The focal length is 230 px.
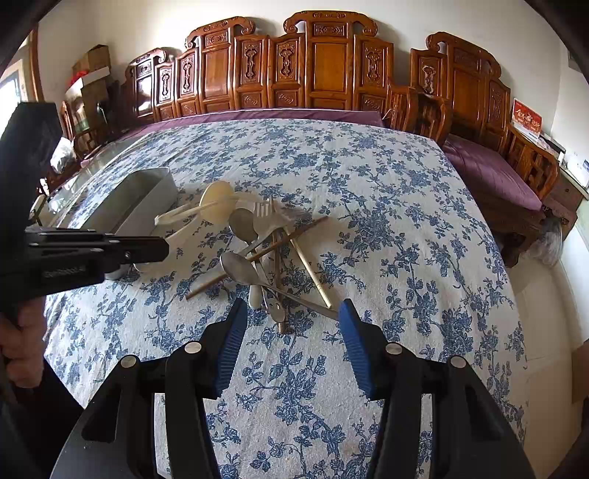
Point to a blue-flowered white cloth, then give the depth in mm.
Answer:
(387, 228), 293 mm

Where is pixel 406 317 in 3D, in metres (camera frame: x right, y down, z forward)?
(0.117, 0.071, 0.207)

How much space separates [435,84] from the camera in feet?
2.69

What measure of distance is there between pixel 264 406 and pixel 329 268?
161 mm

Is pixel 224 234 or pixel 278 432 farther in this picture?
pixel 224 234

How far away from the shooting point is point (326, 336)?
0.20 metres

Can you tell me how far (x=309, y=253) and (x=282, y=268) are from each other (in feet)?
0.12

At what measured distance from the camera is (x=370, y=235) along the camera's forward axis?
0.933ft

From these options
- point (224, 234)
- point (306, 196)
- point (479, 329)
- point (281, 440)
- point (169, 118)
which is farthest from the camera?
point (169, 118)

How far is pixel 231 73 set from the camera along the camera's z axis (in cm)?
105.2

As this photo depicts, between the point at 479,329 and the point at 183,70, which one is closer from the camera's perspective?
the point at 479,329

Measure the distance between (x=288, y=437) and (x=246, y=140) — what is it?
1.899ft

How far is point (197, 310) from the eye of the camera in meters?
0.22

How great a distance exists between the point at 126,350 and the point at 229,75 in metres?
1.49

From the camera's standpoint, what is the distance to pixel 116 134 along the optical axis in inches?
49.83

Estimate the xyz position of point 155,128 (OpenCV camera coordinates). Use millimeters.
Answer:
(-937, -814, 1171)

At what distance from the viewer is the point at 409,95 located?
540 millimetres

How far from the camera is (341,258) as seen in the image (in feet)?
0.85
